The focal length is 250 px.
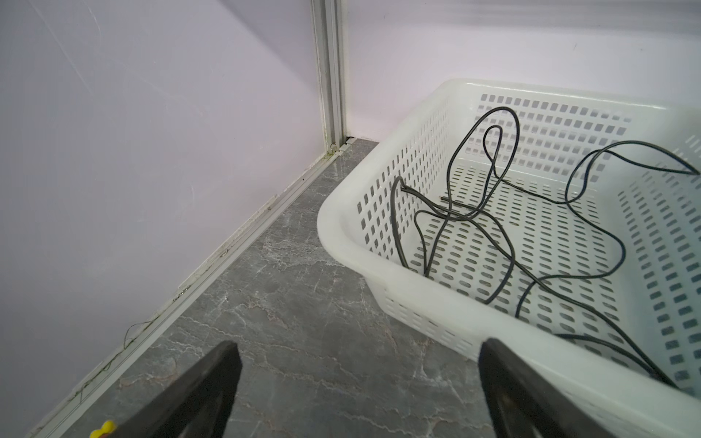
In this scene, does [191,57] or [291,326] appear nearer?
[291,326]

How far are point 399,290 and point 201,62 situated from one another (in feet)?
0.93

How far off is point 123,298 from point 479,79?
487 millimetres

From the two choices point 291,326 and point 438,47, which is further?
point 438,47

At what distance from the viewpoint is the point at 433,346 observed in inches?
7.66

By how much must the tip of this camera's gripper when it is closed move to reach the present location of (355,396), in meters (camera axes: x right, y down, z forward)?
(0.001, 0.068, 0.079)

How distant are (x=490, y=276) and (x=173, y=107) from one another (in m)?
0.34

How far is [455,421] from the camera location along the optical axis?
0.16 metres

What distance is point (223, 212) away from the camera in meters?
0.32

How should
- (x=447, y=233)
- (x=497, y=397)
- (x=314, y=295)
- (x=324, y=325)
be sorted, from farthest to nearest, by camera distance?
(x=447, y=233) > (x=314, y=295) > (x=324, y=325) > (x=497, y=397)

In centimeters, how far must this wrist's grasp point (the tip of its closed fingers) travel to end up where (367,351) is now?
11.2

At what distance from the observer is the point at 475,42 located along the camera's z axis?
0.34 meters

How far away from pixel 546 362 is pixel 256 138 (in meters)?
0.35

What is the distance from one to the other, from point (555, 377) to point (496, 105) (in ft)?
1.09

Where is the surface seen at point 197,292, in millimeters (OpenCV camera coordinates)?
(-152, 70, 238)

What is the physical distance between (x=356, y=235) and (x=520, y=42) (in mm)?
343

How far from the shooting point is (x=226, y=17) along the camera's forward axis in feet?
0.85

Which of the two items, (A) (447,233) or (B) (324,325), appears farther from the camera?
(A) (447,233)

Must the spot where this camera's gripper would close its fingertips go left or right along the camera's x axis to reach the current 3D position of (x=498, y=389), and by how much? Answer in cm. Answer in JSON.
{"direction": "right", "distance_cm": 4.9}

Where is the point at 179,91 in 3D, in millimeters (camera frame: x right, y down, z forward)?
(-169, -111, 236)

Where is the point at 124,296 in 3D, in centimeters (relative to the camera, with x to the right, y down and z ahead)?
(-22.3, 7.3, 23.8)

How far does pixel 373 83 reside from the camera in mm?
432

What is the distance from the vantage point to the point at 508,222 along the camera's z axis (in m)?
0.28

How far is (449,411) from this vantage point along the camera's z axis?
165 millimetres

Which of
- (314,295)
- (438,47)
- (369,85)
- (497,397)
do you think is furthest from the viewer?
(369,85)

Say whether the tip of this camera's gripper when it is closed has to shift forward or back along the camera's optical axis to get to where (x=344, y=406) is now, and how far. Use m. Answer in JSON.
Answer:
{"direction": "forward", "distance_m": 0.076}

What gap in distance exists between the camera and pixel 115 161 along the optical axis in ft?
0.67
